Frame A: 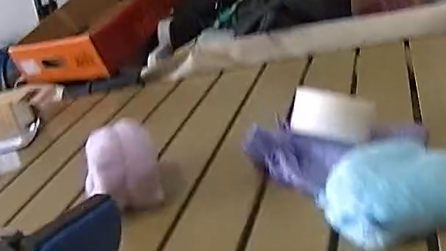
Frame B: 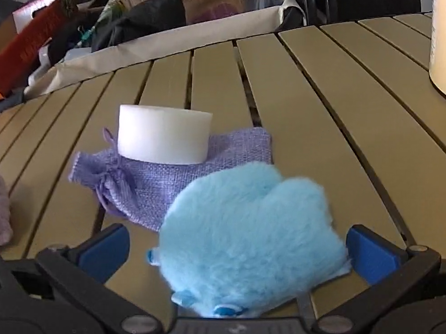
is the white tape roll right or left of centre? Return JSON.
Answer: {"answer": "left"}
